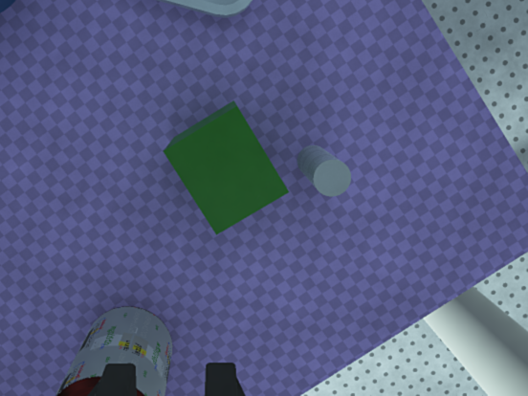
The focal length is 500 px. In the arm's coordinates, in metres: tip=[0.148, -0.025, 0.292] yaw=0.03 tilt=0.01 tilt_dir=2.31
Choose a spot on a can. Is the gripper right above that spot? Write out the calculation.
Can: at (122, 344)
Where the gripper would land: (203, 177)
Offset right in the picture ≈ -0.060 m
Offset up in the picture ≈ -0.126 m
Picture right, in the arm's axes = (cos(yaw), sin(yaw)) = (cos(0.03), sin(0.03)) = (1.000, 0.030)
Picture up, in the arm's axes = (-sin(yaw), cos(yaw)) = (-0.030, 1.000)
Move = offset right × picture right + offset up × picture up = -0.060 × (1.000, 0.030) + (-0.126) × (-0.030, 1.000) = (-0.056, -0.128) m
Target = tip + move = (0.148, -0.025) + (-0.056, -0.128) = (0.092, -0.153) m
Length of the move = √((-0.056)² + (-0.128)²) = 0.140 m
Lined up (within 0.02 m)? 0.140 ≥ 0.02, so no
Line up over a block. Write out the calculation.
Block: at (225, 167)
Where the gripper would land: (203, 177)
Offset right in the picture ≈ 0.014 m
Offset up in the picture ≈ 0.007 m
Picture right, in the arm's axes = (cos(yaw), sin(yaw)) = (cos(0.03), sin(0.03)) = (1.000, 0.030)
Picture up, in the arm's axes = (-sin(yaw), cos(yaw)) = (-0.030, 1.000)
Move = offset right × picture right + offset up × picture up = 0.014 × (1.000, 0.030) + 0.007 × (-0.030, 1.000) = (0.014, 0.007) m
Target = tip + move = (0.148, -0.025) + (0.014, 0.007) = (0.162, -0.018) m
Length of the move = √(0.014² + 0.007²) = 0.016 m
Lined up already (within 0.02 m)? 0.016 < 0.02, so yes
